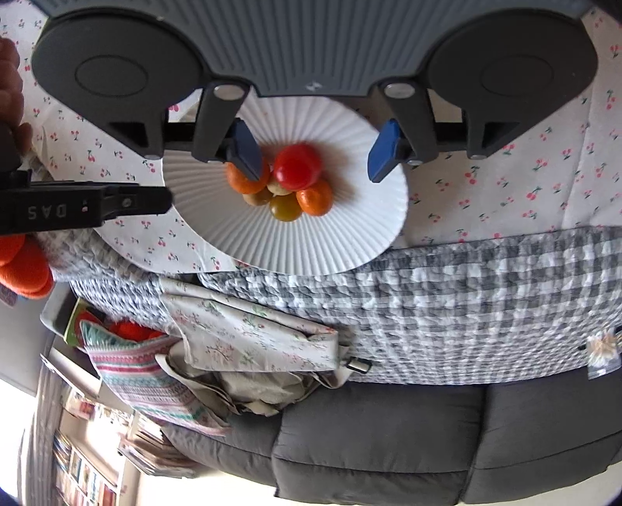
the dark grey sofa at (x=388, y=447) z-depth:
61.3 centimeters
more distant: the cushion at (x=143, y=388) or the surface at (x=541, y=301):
the cushion at (x=143, y=388)
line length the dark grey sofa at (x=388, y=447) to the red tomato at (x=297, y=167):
74.4 centimeters
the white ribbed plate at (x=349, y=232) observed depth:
27.7 centimeters
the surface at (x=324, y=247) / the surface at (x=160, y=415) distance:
70.2 centimeters
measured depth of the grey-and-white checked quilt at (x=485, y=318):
29.9 centimeters
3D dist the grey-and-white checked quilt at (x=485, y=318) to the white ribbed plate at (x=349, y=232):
20.1 centimeters
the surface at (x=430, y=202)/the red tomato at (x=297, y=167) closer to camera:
the red tomato at (x=297, y=167)
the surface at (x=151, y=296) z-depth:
48.2 centimeters
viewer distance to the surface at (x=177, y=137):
8.6 centimeters
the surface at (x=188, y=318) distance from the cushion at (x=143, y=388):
29.8 centimeters
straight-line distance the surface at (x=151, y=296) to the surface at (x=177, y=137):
49.6 centimeters
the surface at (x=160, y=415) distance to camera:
60.4 centimeters
